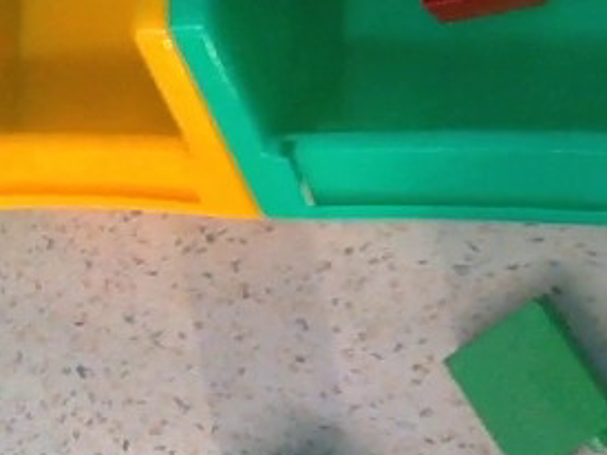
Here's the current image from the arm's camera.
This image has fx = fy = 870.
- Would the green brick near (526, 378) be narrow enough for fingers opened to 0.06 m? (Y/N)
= Y
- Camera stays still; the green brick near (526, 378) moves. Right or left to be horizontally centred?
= left
